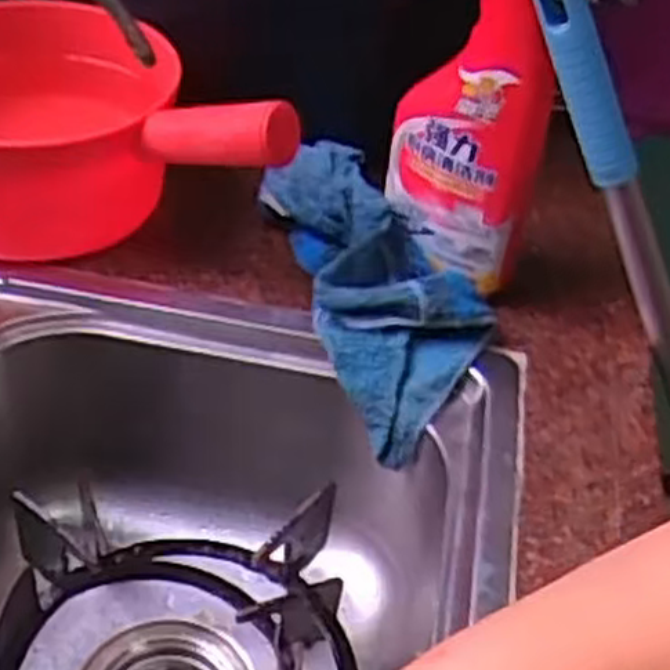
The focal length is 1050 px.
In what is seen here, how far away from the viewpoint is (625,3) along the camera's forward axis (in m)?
0.974

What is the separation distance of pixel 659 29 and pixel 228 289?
1.658 ft

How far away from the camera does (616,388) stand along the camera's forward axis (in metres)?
0.646

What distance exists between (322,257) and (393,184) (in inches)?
2.79

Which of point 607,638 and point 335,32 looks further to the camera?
point 335,32

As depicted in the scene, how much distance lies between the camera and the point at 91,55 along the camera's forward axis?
75.5cm

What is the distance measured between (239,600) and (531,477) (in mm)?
233

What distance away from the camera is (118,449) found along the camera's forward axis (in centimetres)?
72.2

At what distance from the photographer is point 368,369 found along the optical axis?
2.121ft

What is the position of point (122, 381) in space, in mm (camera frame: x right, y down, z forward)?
(-139, 31, 681)

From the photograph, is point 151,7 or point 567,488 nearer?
point 567,488

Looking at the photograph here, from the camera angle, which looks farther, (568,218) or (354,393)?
(568,218)

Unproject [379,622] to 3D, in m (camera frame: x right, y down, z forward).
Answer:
(0.028, 0.187, 0.688)

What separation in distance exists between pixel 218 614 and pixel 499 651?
1.485 feet

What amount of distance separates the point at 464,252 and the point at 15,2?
1.201 ft

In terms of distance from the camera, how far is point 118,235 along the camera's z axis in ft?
2.264

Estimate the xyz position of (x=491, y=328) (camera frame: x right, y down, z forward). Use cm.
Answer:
(9.6, -0.4, 65.9)

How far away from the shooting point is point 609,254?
76.4 centimetres

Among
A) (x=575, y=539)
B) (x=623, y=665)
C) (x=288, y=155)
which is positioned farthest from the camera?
(x=288, y=155)

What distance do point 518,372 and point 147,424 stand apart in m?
0.249

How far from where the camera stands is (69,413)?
27.18 inches

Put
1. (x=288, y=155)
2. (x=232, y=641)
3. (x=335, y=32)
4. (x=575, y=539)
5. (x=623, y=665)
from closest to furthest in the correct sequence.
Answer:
(x=623, y=665)
(x=575, y=539)
(x=288, y=155)
(x=232, y=641)
(x=335, y=32)

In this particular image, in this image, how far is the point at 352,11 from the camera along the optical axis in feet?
2.438
